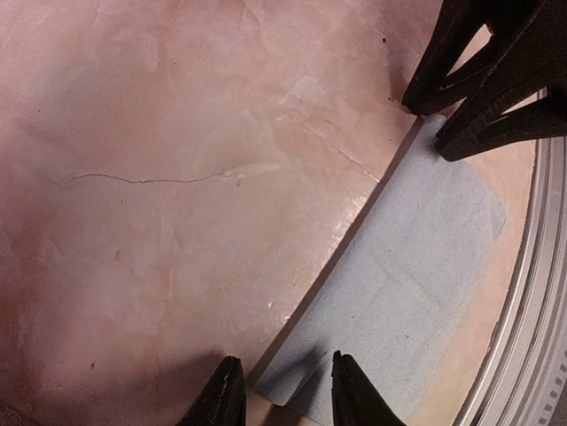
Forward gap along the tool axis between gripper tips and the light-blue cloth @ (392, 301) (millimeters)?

about 27 mm

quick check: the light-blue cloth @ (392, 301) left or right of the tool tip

right

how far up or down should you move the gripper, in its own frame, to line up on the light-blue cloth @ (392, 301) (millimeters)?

4 mm up

